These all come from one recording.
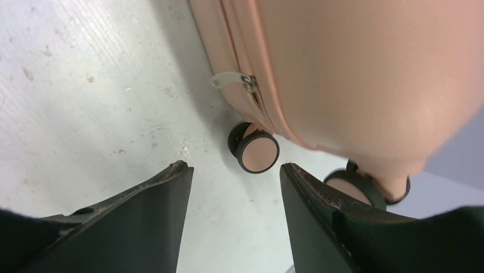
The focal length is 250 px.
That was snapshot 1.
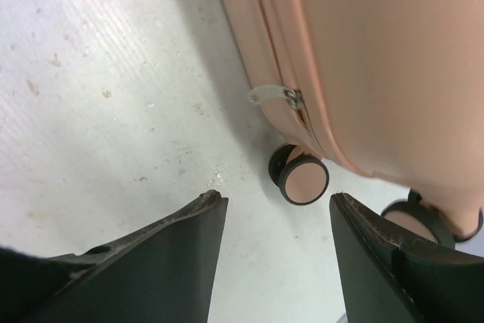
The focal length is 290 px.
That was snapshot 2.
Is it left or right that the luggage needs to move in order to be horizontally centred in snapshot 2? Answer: Left
